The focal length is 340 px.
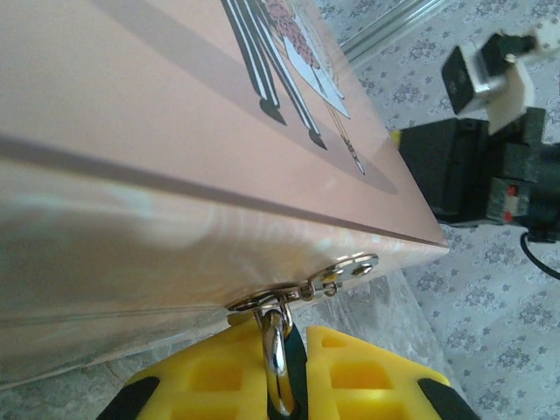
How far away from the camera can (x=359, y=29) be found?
0.67m

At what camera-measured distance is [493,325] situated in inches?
24.21

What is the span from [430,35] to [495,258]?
43.9 cm

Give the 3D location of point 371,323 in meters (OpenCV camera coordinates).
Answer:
(0.087, 0.112, 0.341)

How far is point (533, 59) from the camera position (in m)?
0.22

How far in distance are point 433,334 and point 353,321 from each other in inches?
14.93

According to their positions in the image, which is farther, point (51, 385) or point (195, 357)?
point (51, 385)

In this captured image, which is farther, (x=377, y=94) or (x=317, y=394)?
(x=377, y=94)

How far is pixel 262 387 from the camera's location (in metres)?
0.06

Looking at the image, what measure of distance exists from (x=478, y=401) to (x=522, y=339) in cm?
14.1

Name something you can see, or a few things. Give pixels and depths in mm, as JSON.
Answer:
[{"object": "padlock", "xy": [277, 362], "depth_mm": 61}]

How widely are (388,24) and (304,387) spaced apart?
0.74m

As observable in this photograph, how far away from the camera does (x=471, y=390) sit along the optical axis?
0.63 metres

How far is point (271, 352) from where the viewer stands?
2.44 inches

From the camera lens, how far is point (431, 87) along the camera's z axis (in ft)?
2.16

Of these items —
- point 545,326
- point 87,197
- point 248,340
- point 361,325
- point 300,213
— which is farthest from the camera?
point 545,326

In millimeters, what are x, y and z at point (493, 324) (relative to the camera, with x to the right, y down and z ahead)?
(378, 206, 616)

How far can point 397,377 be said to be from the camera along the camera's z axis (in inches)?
2.41
